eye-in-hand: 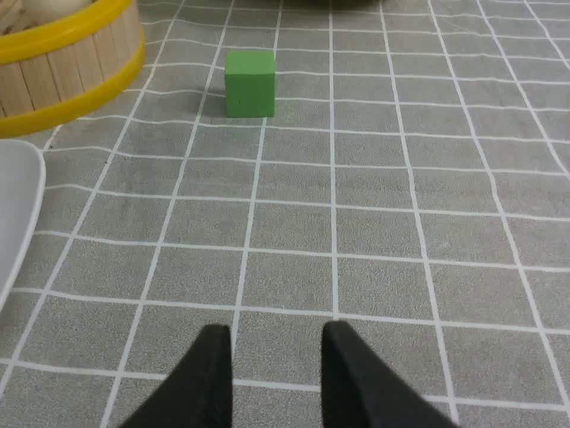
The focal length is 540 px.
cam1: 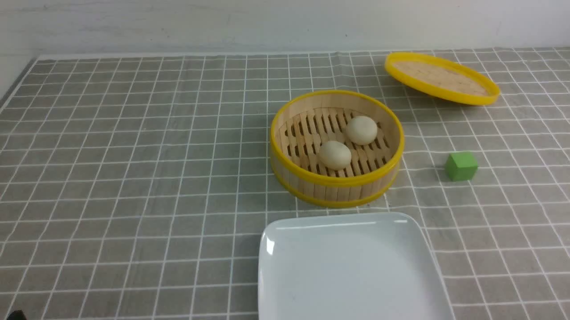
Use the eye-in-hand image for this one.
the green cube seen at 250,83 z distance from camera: 35.3 cm
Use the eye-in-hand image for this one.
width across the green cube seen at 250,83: 3.3 cm
